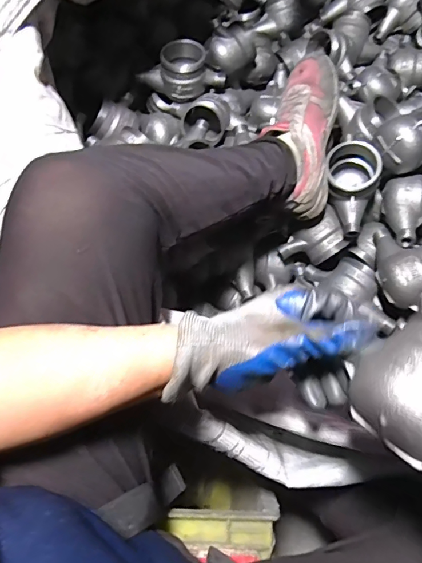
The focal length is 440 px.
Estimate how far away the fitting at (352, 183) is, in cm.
65.9
